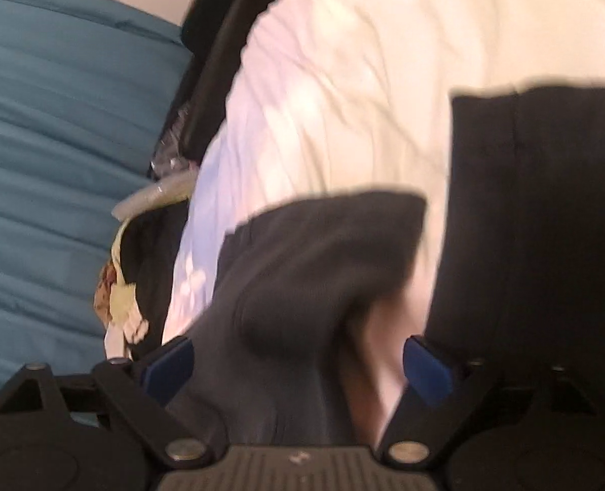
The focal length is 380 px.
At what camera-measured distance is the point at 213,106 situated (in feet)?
2.601

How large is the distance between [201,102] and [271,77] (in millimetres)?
473

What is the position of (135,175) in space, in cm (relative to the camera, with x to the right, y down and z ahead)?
(-65.4, -27.5, 136.2)

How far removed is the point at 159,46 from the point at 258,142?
4.715 ft

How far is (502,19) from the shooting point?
0.155 metres

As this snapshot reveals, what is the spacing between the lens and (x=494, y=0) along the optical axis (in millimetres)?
160

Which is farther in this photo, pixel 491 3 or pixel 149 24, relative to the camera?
pixel 149 24

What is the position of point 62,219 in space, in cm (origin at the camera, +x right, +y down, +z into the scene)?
(-91.3, -10.2, 122.7)

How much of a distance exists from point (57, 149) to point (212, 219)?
1.208m

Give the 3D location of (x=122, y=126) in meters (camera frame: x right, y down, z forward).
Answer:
(-0.719, -0.482, 1.344)

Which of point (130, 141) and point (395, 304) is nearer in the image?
point (395, 304)

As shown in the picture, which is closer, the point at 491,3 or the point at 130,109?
the point at 491,3

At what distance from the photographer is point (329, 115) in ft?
0.874

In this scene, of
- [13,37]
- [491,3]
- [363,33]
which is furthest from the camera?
[13,37]

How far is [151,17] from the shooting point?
1363 mm

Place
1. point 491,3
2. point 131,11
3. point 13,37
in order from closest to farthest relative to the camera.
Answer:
point 491,3 < point 13,37 < point 131,11

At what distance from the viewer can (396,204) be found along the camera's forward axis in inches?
7.35

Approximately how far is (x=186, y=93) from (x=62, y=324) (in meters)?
1.031

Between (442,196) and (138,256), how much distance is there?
38.31 inches

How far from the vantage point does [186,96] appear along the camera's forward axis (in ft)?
4.462

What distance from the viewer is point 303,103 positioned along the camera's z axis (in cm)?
29.4

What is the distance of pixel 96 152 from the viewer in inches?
50.65

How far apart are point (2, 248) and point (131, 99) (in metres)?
0.790
